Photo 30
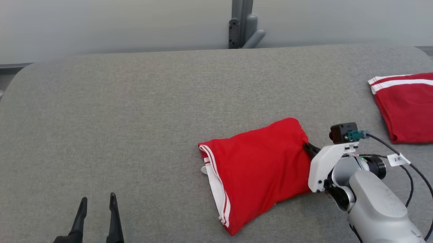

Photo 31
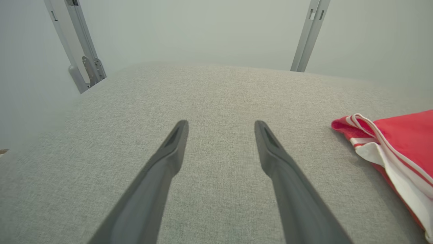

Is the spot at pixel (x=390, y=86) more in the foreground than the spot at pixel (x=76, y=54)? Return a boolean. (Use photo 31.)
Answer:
True
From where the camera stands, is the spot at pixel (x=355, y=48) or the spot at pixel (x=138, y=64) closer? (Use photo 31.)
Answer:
The spot at pixel (x=138, y=64)
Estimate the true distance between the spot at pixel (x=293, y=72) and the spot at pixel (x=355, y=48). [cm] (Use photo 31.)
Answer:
48.8 centimetres
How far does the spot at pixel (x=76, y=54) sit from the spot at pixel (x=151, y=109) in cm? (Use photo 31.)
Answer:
77.5 centimetres
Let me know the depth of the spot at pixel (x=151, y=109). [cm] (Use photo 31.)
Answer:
28.1 centimetres
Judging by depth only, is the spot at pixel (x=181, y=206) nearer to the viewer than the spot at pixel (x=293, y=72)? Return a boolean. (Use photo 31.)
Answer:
True
